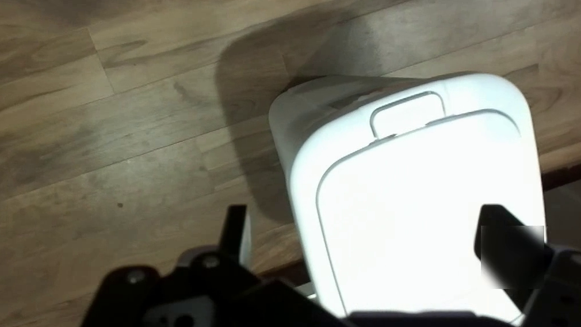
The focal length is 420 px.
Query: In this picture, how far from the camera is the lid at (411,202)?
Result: approximately 50.5 cm
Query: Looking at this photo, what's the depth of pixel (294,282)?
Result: approximately 118.1 cm
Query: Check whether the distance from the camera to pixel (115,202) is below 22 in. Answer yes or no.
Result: no
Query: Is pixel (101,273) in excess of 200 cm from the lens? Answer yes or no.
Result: no
